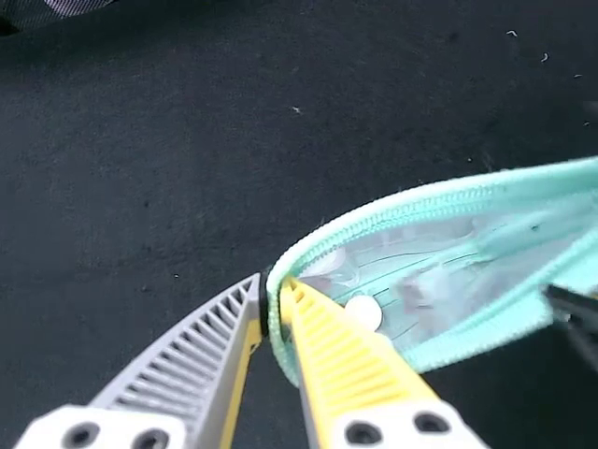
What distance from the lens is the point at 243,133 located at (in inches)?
9.50

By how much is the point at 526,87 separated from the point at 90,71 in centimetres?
24.8

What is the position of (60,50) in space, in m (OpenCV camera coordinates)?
(-0.142, -0.105, 0.265)

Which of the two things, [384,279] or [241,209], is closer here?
[384,279]

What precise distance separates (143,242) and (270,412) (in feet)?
0.382

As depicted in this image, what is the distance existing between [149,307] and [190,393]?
16.4cm

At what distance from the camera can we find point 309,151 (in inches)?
9.22

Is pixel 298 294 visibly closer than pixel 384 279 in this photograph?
Yes

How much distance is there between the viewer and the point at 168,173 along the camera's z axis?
0.807 ft

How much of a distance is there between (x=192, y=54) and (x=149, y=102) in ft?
0.124

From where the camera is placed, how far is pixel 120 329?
0.786ft

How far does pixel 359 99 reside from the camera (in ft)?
0.764

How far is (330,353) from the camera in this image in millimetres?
96

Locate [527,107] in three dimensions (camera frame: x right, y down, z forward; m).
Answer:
(0.122, -0.058, 0.219)

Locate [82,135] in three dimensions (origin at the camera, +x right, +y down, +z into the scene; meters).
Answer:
(-0.124, -0.051, 0.256)

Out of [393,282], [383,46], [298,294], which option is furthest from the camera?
[383,46]

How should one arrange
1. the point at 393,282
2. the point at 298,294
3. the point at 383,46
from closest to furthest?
the point at 298,294 < the point at 393,282 < the point at 383,46

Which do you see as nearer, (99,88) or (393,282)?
(393,282)

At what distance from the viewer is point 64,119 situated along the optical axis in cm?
25.9

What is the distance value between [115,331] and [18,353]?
6.3 cm

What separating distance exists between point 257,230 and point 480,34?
0.521 ft

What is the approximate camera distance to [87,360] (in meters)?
0.241

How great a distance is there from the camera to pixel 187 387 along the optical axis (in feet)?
0.285
